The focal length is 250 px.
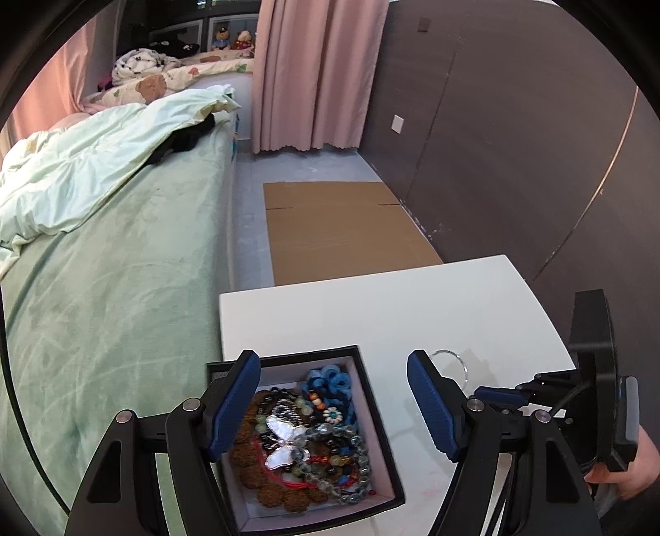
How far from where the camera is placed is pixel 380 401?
200mm

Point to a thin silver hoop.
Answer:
(454,359)

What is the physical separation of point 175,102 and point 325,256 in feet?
2.34

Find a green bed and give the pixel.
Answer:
[103,268]

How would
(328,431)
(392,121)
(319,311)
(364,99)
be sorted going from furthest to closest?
1. (364,99)
2. (392,121)
3. (319,311)
4. (328,431)

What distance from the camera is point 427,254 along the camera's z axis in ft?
3.28

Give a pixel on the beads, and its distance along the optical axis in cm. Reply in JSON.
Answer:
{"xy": [289, 478], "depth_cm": 13.0}

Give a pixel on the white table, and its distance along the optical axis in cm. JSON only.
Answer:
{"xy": [392, 313], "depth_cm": 25.9}

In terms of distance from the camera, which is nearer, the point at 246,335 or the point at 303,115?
the point at 246,335

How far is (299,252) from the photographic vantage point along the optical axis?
910 mm

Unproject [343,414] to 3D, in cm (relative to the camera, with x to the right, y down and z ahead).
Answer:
(0.8, 9.3, 16.9)

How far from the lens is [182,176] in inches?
15.36

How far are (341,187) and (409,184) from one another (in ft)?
1.14

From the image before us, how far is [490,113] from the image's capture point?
22.66 inches

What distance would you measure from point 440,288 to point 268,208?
0.93 m

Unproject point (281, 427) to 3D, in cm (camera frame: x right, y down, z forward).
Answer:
(-3.5, 9.7, 15.3)

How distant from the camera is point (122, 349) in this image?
180 millimetres

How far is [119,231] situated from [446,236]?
1.04 metres

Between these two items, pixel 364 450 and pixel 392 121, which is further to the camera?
pixel 392 121

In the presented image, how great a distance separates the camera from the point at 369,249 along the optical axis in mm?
967

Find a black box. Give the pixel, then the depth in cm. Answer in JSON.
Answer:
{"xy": [372, 416], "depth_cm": 14.3}

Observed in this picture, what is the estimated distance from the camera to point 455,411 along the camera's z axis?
6.7cm
